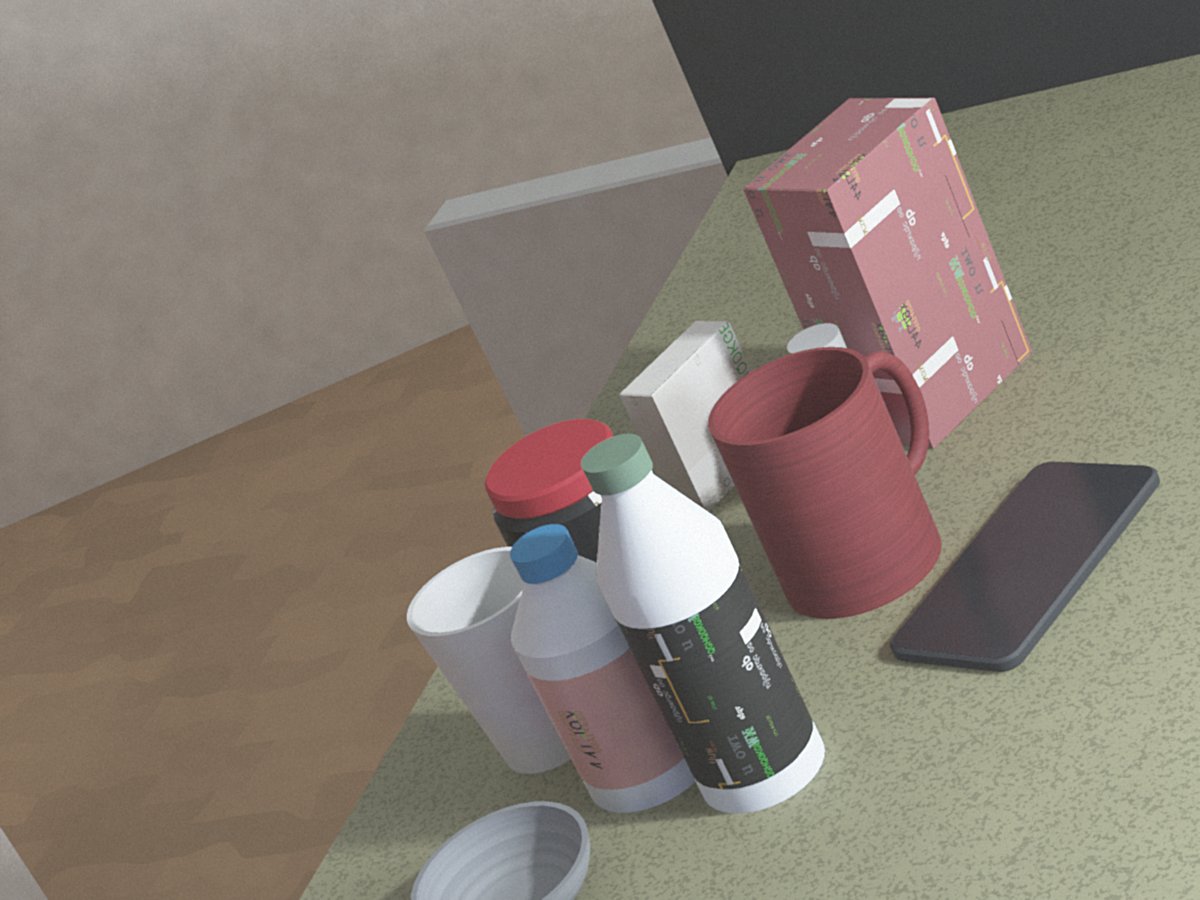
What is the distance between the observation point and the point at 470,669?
1.307m

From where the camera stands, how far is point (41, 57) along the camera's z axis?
377.0 centimetres

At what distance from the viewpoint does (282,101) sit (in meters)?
3.836

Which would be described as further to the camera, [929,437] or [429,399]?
[429,399]

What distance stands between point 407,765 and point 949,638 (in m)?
0.310

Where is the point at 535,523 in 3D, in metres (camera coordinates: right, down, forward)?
(-0.034, 0.039, 1.386)

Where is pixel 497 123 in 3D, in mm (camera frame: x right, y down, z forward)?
(-152, -485, 3884)

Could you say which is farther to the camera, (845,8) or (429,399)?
(429,399)

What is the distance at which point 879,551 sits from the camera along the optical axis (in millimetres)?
1334

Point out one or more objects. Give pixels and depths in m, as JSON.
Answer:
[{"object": "box", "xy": [893, 254], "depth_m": 1.423}, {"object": "bottle", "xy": [699, 636], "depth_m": 1.196}]

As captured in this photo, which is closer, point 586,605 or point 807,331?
point 586,605

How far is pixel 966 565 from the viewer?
1.331 metres

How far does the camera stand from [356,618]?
11.032 feet

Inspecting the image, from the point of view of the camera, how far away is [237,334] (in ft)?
13.087

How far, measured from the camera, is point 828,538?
4.353ft

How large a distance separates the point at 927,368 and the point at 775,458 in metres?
0.177

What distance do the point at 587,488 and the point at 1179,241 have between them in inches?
16.28

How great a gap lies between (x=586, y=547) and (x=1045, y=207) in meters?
0.446
